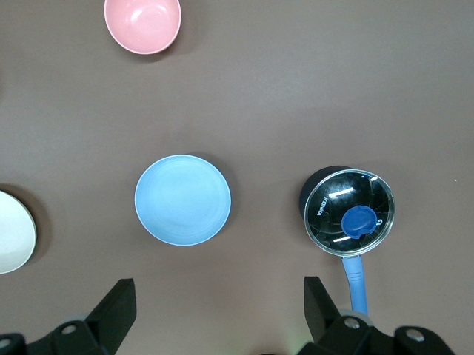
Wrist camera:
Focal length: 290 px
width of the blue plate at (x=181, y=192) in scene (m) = 0.197
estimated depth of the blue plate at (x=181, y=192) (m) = 0.613
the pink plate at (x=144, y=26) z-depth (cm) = 54.4
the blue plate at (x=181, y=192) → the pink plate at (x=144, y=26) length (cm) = 33.5
